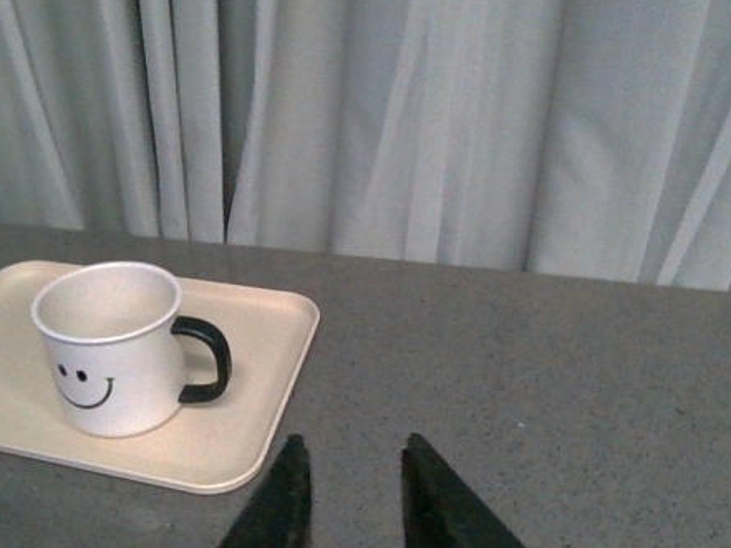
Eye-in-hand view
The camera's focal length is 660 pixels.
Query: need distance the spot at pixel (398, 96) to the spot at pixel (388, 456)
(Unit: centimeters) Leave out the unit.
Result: 29.8
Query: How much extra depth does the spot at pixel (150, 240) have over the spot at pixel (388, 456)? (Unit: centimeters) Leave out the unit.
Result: 26.1
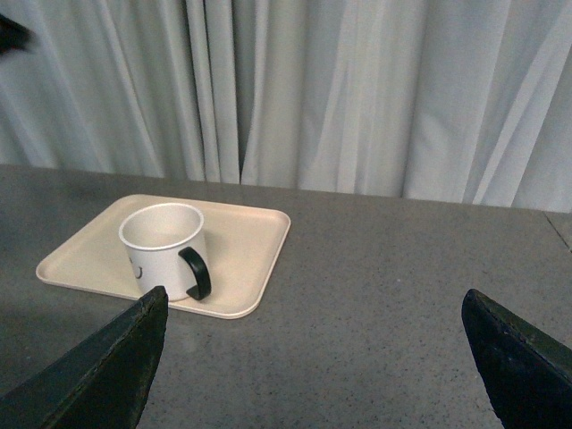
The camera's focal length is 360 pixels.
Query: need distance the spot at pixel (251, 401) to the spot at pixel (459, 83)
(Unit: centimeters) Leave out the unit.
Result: 48.0
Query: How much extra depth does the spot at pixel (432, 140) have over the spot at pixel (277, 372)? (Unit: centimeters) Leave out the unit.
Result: 21.3
